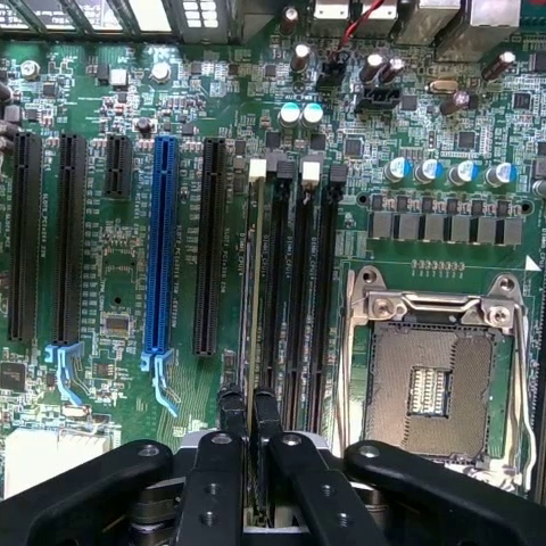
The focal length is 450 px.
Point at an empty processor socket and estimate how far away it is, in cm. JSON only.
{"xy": [432, 377], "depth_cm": 18.6}
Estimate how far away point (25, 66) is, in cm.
19.4
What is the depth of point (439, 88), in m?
0.18
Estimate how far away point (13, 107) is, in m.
0.20
